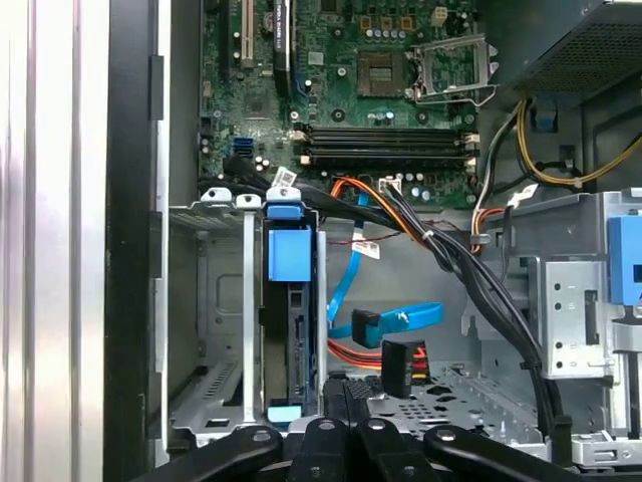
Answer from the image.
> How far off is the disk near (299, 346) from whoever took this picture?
20.7 centimetres
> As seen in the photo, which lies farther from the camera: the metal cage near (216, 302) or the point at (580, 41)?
the metal cage near (216, 302)
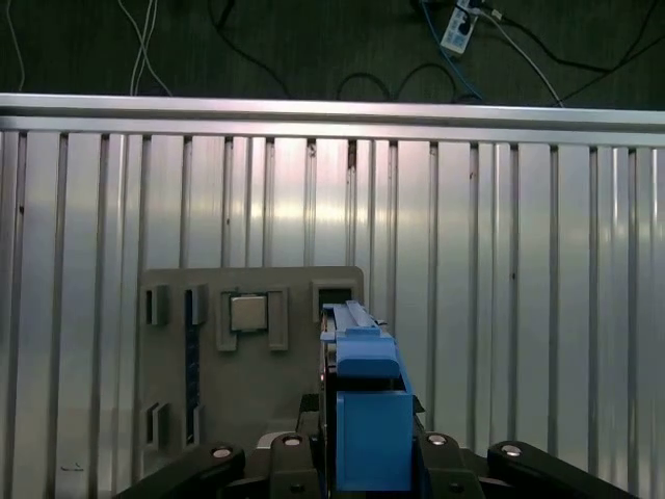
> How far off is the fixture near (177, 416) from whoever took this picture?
38.0 centimetres
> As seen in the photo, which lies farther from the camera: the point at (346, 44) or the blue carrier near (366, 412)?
the point at (346, 44)
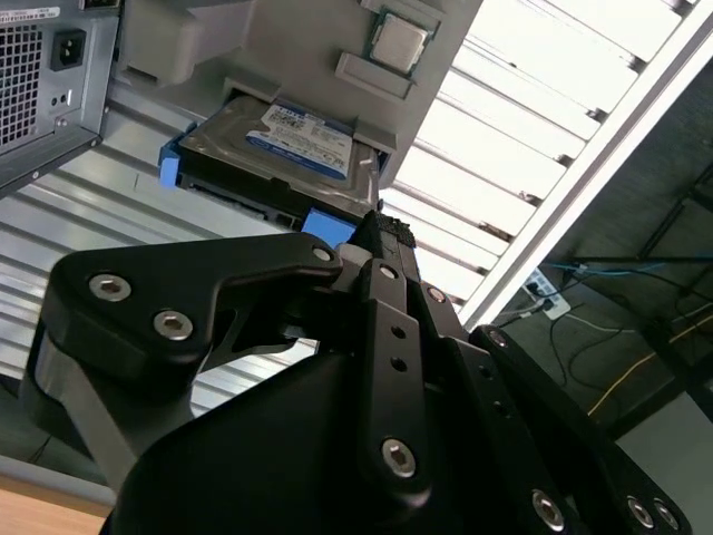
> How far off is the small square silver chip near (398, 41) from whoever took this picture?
30.1 centimetres
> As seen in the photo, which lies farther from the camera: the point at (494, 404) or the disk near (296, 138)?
the disk near (296, 138)
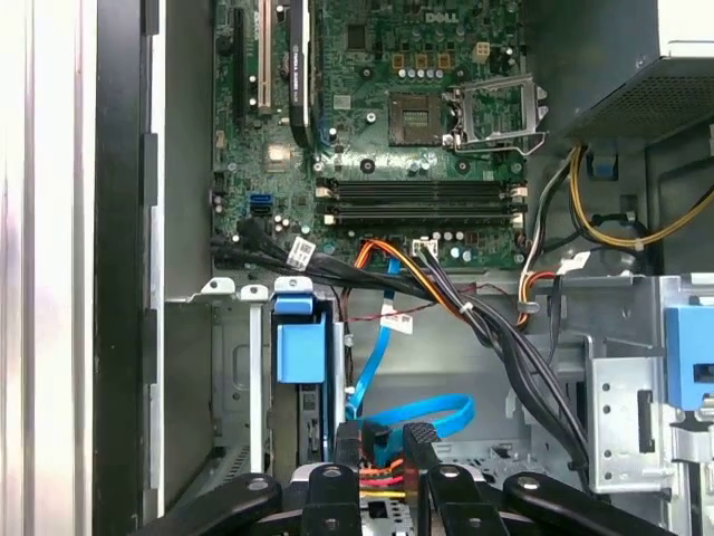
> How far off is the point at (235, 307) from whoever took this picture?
35.3 centimetres
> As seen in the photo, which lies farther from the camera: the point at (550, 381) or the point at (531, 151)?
the point at (531, 151)
